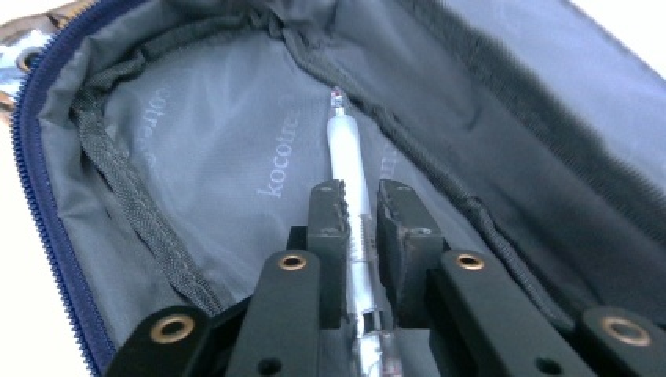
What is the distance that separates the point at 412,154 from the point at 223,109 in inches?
2.94

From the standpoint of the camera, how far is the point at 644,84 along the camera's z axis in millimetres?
125

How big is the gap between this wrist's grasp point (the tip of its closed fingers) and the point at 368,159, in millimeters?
22

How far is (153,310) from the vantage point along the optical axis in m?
0.101

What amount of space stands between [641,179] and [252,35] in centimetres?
14.2

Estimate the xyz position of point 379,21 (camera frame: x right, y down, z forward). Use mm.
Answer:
(17, -60, 123)

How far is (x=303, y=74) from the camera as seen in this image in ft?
0.467

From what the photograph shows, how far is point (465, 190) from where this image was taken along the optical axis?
0.400 feet

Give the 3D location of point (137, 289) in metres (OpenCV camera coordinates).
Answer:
(-0.058, 0.030, 0.100)

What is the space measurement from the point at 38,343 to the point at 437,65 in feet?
0.533

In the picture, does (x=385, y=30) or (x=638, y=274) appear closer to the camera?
(x=638, y=274)

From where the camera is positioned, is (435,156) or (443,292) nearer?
(443,292)

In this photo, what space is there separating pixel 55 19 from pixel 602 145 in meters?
0.203

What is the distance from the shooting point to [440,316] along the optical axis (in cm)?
6.7

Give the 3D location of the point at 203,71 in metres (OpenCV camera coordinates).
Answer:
(-0.052, -0.047, 0.136)

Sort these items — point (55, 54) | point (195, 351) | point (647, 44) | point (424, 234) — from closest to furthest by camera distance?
point (195, 351), point (424, 234), point (55, 54), point (647, 44)

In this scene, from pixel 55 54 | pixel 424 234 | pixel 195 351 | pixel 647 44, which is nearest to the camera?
pixel 195 351

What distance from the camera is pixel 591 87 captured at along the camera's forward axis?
10.9 cm

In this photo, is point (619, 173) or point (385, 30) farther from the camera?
point (385, 30)

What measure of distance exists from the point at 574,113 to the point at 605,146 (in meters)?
0.011

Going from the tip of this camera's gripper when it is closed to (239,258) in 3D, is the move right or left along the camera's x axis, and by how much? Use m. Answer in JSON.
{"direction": "left", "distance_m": 0.039}

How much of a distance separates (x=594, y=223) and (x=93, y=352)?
0.445 ft

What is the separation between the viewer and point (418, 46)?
11.6 cm

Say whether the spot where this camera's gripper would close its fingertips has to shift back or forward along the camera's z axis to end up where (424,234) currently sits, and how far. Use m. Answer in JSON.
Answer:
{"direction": "back", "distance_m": 0.040}

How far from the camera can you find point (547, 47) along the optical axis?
11.5 centimetres

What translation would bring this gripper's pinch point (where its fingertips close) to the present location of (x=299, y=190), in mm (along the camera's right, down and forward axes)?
(-21, -6, 12)

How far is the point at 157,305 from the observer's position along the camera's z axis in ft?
0.338
